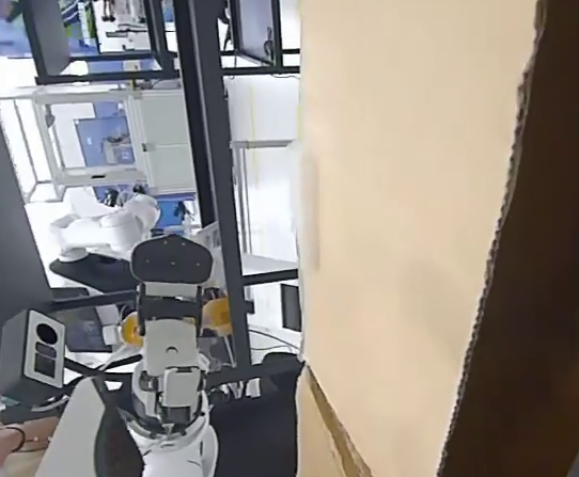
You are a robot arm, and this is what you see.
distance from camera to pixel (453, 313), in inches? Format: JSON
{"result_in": 5.0}
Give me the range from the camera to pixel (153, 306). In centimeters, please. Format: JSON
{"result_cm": 42.3}
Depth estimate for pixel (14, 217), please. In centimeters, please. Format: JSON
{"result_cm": 82.7}
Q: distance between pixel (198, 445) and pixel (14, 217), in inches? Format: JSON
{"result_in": 20.4}
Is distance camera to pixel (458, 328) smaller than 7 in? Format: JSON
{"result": true}
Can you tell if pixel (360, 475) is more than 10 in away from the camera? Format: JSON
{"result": false}
